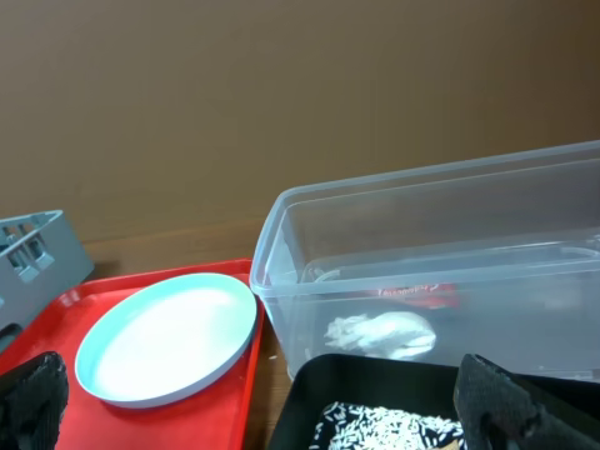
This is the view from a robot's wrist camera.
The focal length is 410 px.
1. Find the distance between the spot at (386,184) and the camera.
41.4 centimetres
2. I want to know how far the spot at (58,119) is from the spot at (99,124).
7.0 centimetres
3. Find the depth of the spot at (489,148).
57.3 centimetres
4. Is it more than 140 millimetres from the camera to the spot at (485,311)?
yes
